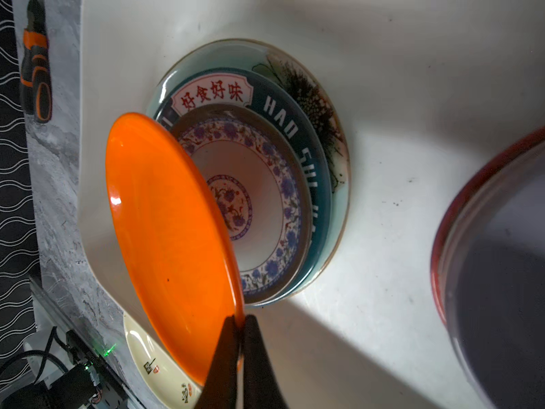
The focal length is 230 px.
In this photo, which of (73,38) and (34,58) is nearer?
(73,38)

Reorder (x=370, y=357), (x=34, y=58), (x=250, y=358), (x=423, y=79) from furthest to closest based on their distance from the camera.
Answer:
(x=34, y=58), (x=370, y=357), (x=423, y=79), (x=250, y=358)

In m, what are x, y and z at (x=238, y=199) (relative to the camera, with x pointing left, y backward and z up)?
(0.029, -0.185, 0.004)

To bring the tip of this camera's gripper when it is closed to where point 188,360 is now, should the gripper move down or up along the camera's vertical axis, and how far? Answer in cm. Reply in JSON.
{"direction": "down", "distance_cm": 4.8}

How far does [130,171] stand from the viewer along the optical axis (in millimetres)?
138

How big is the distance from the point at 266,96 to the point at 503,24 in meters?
0.12

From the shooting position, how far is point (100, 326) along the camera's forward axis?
0.39 metres

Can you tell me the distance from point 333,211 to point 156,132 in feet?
0.37

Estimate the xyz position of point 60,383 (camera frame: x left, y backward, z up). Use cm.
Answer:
(38.0, -36.6, -30.2)

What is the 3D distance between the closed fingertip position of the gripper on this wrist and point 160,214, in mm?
89

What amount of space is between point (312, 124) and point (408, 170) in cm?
6.3

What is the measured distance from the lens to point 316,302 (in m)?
0.20

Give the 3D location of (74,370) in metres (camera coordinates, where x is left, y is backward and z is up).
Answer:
(0.376, -0.390, -0.295)

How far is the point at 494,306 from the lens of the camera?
8.5cm

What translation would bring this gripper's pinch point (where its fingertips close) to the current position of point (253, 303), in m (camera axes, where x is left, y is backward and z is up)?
(0.002, -0.090, -0.026)

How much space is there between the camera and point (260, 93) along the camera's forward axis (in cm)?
15.3

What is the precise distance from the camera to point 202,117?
0.567 ft

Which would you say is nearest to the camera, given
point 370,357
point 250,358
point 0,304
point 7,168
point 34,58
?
point 250,358

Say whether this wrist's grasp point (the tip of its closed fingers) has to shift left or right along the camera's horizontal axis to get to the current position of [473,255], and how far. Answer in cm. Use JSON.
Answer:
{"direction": "right", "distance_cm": 7.7}

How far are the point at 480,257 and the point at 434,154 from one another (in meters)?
0.08

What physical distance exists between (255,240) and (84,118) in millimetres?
165

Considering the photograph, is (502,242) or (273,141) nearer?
(502,242)

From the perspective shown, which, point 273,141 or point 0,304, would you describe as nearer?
point 273,141

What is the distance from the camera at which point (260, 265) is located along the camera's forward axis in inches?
7.35

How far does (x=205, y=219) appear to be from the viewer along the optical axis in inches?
3.29

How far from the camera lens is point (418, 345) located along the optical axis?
17.1 cm

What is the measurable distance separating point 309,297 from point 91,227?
214 millimetres
